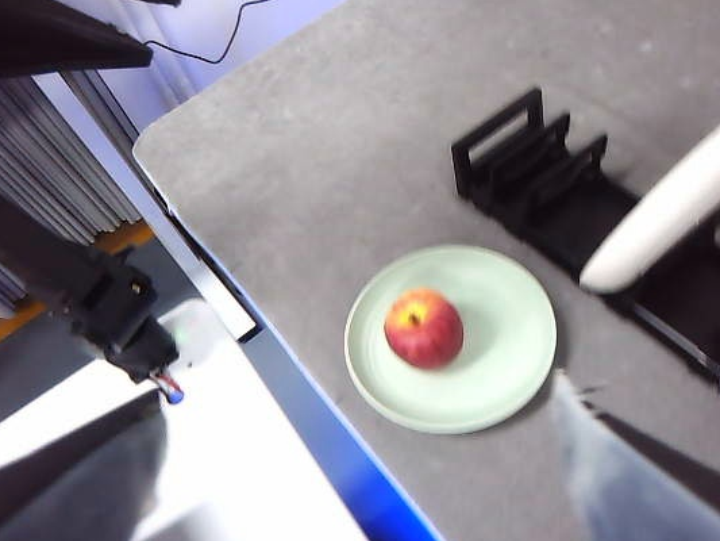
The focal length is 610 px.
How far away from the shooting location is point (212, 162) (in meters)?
0.827

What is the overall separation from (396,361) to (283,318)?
0.460 feet

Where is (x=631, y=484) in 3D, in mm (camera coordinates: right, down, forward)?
(42, 33, 94)

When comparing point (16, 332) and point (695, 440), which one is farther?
point (16, 332)

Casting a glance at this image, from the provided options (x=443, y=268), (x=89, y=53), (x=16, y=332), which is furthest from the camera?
(x=16, y=332)

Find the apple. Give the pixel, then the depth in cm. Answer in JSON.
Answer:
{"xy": [422, 327], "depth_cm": 53.9}

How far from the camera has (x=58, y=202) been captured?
5.654 feet

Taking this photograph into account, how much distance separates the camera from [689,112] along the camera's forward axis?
69.1 cm

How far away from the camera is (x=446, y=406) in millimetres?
554

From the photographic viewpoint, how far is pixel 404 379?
0.578m

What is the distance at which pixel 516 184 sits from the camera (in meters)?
0.664

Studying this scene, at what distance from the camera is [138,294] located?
1.882 feet

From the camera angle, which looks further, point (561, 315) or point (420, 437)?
point (561, 315)

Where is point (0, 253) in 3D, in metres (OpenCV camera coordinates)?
(-0.304, -0.014, 0.522)

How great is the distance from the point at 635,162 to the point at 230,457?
0.526 m

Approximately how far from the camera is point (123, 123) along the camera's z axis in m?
1.569

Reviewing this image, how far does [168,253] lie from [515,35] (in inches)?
52.01

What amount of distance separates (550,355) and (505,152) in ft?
0.718

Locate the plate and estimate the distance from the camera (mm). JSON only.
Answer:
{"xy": [503, 317], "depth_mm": 595}
